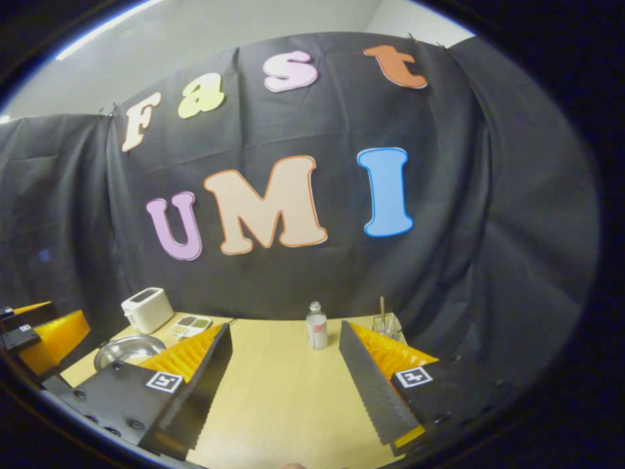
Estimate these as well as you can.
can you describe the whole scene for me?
a light wooden table stands in front of a black curtain with big colourful letters spelling "fast umi". on the table there's a white toaster-like appliance, a shiny metal bowl or pan, a bottle and a clear container with a stick in it. black and yellow gripper fingers reach in from the bottom, with another yellow and black gripper at the left edge.
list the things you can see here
table, bottle, metal bowl or pan, white toaster-like appliance, clear container with a stick, gripper fingers, black curtain, colourful letters
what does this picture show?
a fisheye view of a gripper over a light wooden table with a few household items, in front of a black curtain with colourful letters on it.
In this image, which is closer: the wooden table at x=282, y=378 or the surface at x=186, y=166?
the wooden table at x=282, y=378
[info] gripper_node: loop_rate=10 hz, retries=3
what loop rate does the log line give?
the loop rate is 10 hz.
Range to the point at x=128, y=351?
0.382 m
